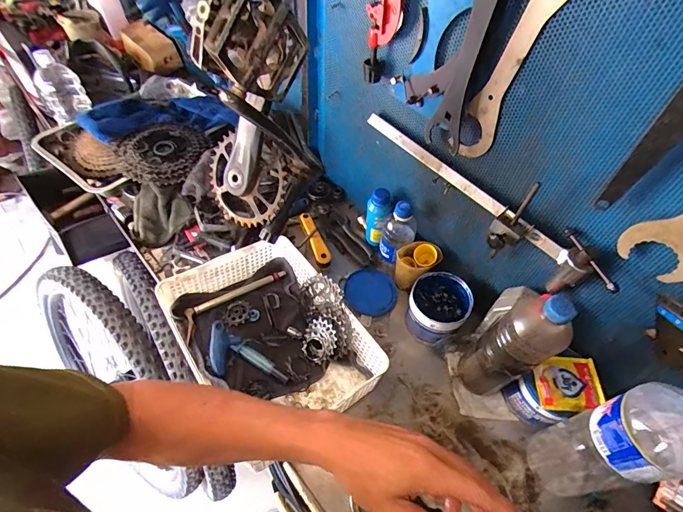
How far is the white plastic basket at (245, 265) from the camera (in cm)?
63.1
